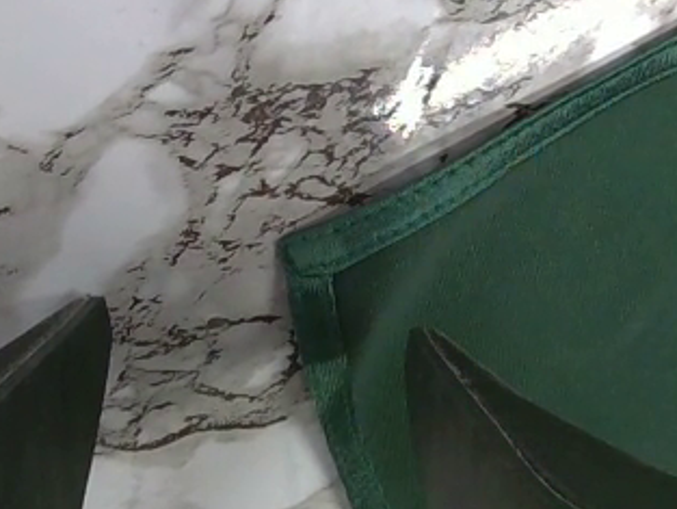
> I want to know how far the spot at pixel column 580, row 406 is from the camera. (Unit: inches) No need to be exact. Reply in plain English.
From the lens, the spot at pixel column 580, row 406 is about 8 in away.
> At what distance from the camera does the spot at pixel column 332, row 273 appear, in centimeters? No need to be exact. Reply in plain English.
Relative to the camera, the spot at pixel column 332, row 273 sits at a depth of 16 cm.
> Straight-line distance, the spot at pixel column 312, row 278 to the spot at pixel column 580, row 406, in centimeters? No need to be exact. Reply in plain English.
The vector from the spot at pixel column 312, row 278 to the spot at pixel column 580, row 406 has a length of 8 cm.
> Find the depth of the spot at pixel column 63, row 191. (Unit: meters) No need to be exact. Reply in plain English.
The z-distance from the camera to the spot at pixel column 63, row 191 is 0.14 m.
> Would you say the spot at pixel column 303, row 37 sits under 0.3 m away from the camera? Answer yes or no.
yes
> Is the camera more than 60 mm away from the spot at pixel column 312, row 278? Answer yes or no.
yes
